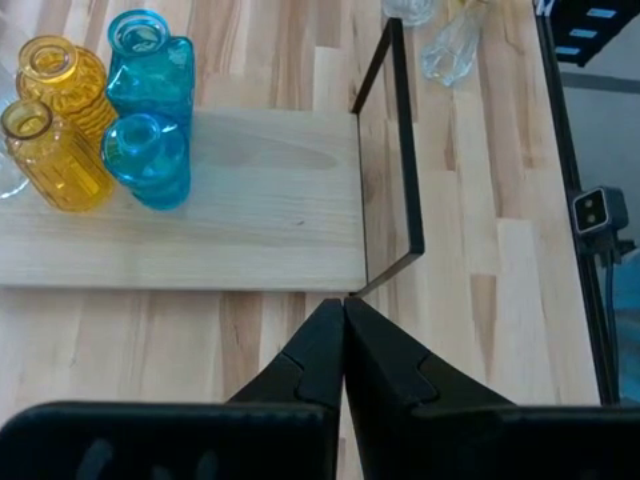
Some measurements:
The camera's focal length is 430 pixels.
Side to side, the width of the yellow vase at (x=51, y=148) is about 6 centimeters.
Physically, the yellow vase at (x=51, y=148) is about 11 centimeters in length.
